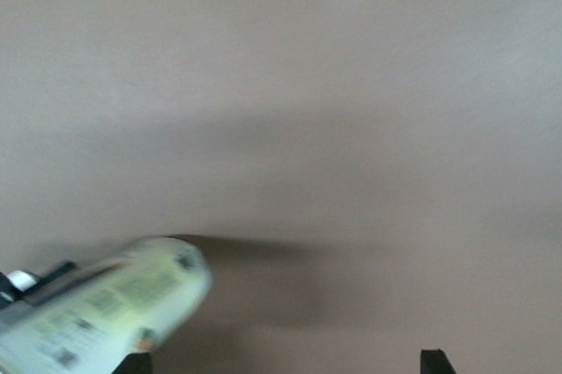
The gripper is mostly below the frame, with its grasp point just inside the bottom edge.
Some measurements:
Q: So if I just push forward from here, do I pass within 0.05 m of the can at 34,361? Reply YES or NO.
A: NO.
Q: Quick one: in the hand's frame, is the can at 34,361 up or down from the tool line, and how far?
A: The gripper should go 0.030 m down.
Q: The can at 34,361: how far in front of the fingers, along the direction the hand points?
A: 0.057 m from the fingertips.
